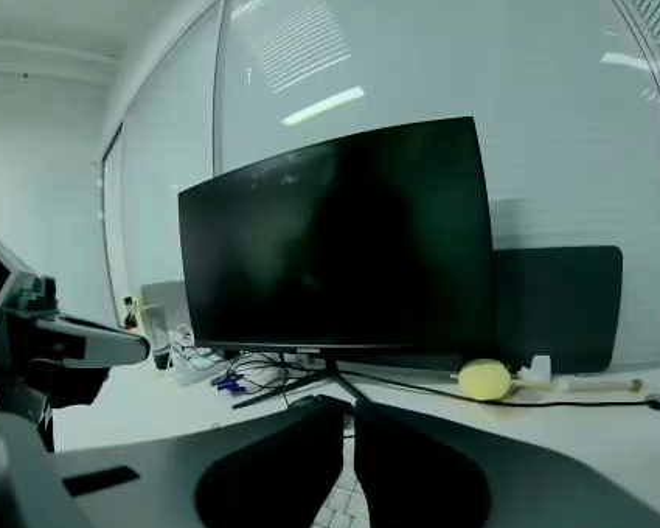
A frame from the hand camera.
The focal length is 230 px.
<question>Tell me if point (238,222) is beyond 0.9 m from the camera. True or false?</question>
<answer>False.</answer>
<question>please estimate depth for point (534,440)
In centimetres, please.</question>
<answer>Approximately 19.0 cm.</answer>
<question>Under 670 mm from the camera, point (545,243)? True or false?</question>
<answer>True.</answer>
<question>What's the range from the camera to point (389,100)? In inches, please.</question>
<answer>19.6 in from the camera.</answer>
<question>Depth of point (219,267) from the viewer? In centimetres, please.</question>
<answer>About 49.5 cm from the camera.</answer>
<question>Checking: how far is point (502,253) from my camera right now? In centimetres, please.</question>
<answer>Roughly 36.0 cm.</answer>
